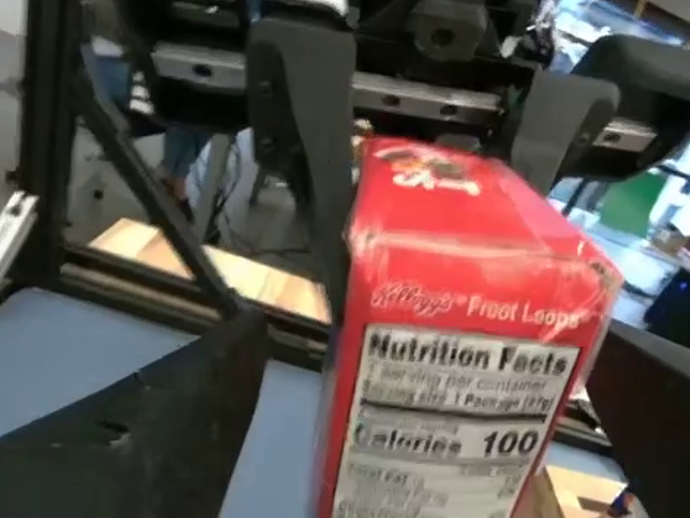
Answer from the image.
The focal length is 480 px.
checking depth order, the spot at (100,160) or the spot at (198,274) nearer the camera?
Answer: spot at (198,274)
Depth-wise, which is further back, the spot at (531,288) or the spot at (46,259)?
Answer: spot at (46,259)
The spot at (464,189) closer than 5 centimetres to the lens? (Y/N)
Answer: N
